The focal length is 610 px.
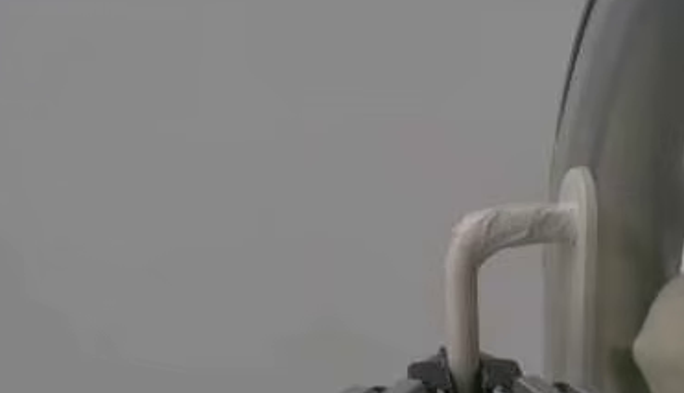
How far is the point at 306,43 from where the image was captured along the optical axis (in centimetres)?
51.5

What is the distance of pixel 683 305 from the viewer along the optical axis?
250 mm

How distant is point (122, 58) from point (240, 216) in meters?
0.155

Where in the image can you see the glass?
[616,106]

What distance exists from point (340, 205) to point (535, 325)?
0.193m

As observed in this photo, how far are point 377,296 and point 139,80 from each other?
25.4cm

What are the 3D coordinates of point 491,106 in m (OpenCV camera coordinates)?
(0.126, -0.076, 0.502)

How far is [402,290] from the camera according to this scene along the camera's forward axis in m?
0.488

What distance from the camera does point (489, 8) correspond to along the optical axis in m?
0.510

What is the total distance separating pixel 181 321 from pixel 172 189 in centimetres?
10.4

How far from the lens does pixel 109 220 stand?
19.64 inches

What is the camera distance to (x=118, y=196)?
500 mm

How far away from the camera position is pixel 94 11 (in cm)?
51.5

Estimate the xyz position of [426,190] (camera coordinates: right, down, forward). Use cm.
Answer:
(7.1, -0.4, 49.7)

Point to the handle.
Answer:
(469, 279)

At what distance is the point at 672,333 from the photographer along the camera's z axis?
0.245 meters
